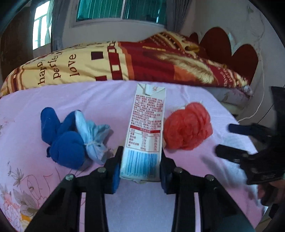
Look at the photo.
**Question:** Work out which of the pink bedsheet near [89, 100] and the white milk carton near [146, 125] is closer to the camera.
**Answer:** white milk carton

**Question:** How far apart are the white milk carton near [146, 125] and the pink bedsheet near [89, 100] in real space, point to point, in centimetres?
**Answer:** 20

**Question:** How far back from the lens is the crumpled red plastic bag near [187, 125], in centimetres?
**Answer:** 14

